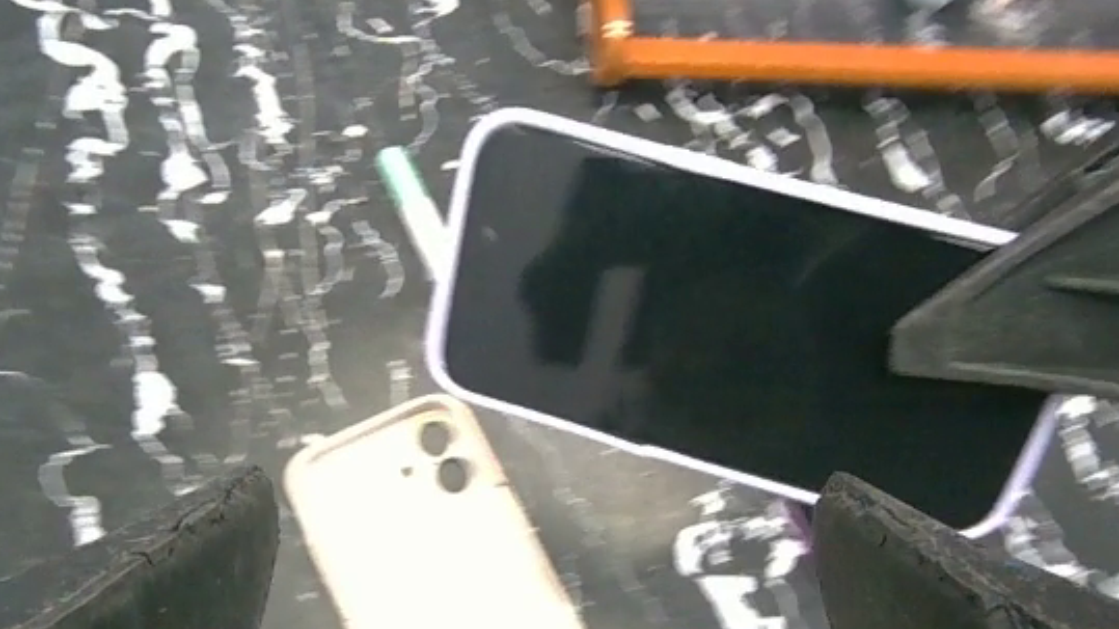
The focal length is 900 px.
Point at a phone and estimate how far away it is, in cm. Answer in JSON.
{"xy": [673, 295], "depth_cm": 21.4}
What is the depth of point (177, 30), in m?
0.432
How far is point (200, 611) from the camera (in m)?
0.118
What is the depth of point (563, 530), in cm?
36.5
